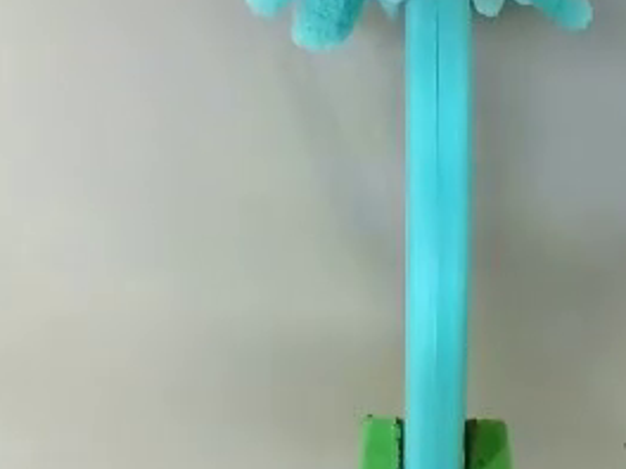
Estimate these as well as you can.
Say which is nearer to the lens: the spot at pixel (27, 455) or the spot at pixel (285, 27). The spot at pixel (285, 27).
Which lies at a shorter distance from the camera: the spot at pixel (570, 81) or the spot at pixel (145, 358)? The spot at pixel (570, 81).
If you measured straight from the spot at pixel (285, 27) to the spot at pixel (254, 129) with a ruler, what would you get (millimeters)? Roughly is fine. 28 millimeters.
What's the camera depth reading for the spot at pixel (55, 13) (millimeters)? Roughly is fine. 243 millimeters.
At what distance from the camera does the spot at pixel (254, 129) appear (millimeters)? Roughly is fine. 225 millimeters.
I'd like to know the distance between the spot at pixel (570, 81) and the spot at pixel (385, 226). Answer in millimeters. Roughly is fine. 58 millimeters.
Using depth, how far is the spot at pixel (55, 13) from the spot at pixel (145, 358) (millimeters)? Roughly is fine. 106 millimeters.
